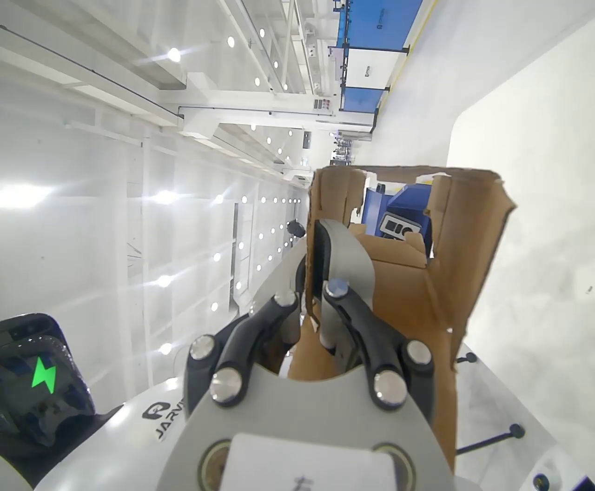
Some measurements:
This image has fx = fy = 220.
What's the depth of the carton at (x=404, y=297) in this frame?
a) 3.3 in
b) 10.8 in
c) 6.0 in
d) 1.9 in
c

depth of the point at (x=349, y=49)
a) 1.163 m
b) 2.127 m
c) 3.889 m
c

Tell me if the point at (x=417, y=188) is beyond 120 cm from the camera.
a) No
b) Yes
a

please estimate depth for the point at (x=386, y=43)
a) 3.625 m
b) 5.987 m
a

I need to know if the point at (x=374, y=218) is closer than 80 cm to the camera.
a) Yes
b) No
b

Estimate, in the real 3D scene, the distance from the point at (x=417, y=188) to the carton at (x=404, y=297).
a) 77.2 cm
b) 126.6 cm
a

